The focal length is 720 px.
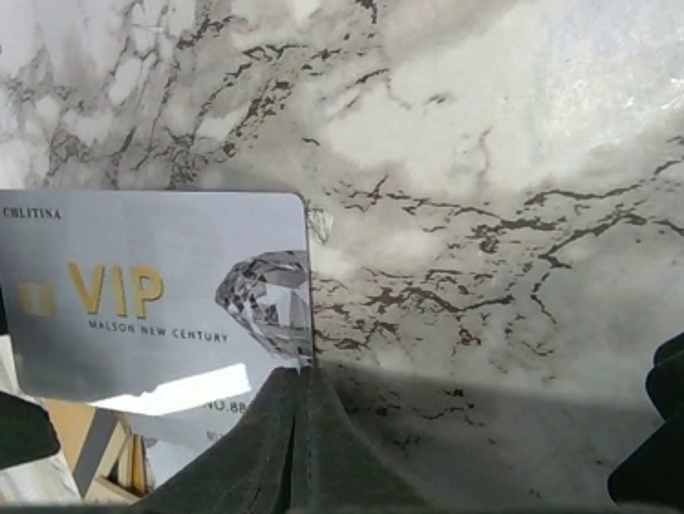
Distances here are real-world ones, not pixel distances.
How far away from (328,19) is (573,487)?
8.6 centimetres

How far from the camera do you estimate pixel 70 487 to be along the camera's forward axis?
1.101 ft

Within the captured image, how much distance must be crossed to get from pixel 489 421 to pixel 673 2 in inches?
2.61

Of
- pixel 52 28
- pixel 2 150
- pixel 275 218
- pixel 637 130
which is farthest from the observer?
pixel 2 150

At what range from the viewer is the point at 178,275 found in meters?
0.16

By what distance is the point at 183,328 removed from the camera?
0.16 m

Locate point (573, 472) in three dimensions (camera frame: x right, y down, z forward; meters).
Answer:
(0.034, 0.032, 0.105)

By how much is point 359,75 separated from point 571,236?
1.87 inches

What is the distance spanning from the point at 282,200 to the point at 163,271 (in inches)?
1.31

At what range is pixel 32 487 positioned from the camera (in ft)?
1.32

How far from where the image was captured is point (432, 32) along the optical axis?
0.11 m

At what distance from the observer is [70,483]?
334mm

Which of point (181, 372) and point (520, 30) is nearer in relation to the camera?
point (520, 30)

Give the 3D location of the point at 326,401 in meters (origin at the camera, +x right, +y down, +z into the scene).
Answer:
(-0.003, 0.024, 0.119)

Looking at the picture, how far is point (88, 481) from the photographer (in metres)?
0.28

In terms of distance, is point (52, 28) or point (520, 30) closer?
point (520, 30)

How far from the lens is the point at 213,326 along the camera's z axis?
0.511 feet

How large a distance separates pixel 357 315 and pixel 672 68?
0.07 metres

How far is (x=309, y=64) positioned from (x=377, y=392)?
0.06 metres

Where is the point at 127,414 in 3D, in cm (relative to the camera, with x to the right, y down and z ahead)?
(-5.3, 3.9, 17.5)

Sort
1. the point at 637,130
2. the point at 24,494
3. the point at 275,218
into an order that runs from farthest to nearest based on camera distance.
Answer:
the point at 24,494
the point at 275,218
the point at 637,130

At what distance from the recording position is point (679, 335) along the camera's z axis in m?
0.08

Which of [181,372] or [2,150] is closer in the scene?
[181,372]
